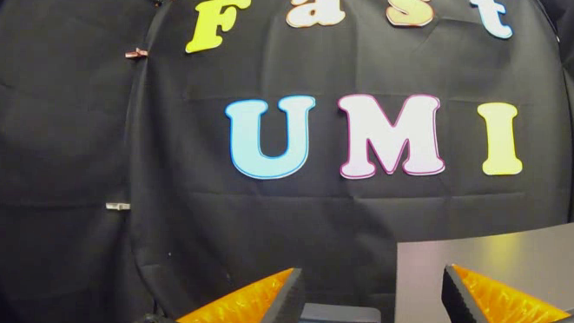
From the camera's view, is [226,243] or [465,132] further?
[226,243]

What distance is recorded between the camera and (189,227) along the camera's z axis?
0.906 m

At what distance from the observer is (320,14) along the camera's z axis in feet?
2.937

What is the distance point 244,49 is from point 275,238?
0.728m

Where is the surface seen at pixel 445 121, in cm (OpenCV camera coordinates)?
(46.5, -13.8, 74.2)

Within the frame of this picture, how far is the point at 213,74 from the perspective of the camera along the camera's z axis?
37.98 inches

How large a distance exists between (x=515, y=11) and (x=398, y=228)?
1061 mm

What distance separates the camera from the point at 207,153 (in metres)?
0.920

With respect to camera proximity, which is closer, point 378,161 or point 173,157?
point 378,161

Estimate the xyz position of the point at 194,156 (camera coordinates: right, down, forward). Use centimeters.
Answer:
(-31.8, -1.7, 93.2)

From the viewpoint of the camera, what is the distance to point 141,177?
0.974 meters

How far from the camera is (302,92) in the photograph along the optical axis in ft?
2.849

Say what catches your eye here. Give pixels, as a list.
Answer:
- grey-topped cabinet [540, 269]

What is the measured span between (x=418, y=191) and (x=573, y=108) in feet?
2.239

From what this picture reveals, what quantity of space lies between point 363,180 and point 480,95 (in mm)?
491

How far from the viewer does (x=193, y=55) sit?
1.006m

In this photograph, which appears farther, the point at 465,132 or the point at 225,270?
the point at 225,270

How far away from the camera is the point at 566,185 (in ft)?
1.928
